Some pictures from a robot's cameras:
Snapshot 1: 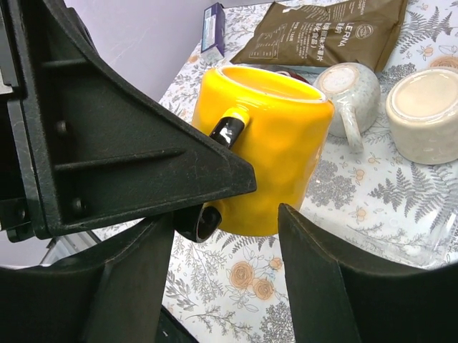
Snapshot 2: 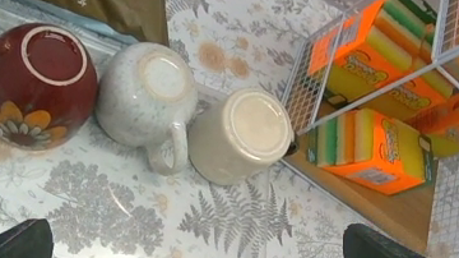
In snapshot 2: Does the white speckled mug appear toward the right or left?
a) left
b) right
a) left
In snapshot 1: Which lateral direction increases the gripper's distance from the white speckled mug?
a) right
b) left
b) left
